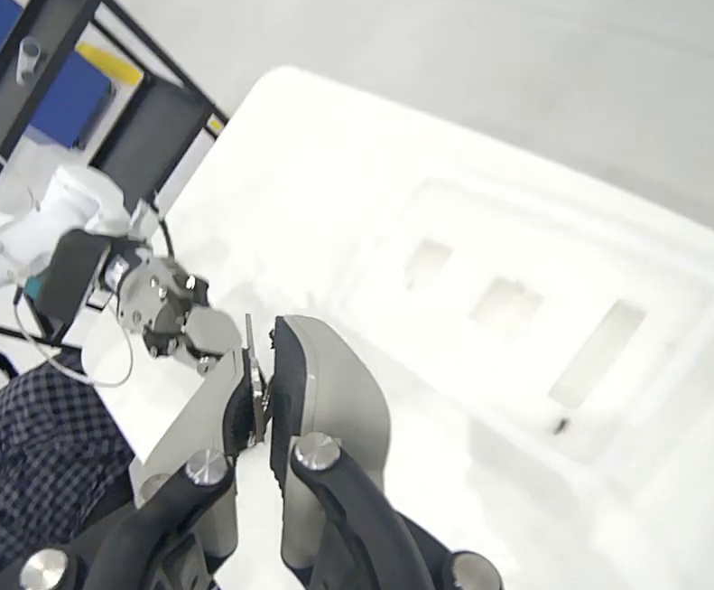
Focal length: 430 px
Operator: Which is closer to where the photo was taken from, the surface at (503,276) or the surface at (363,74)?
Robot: surface at (503,276)
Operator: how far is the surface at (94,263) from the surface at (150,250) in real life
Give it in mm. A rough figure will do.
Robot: 113
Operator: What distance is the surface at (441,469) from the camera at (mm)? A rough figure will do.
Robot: 426
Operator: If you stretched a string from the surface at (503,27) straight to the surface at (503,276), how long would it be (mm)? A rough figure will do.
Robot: 1245
